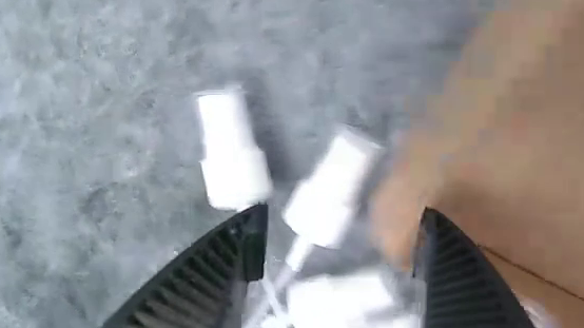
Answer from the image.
approx. length of the tops at x=328, y=193 (inches) = 2
camera-to-tops at x=328, y=193 distance (inches) = 7
Euclidean the box at x=541, y=124–the tops at x=328, y=193 (inches) = 3
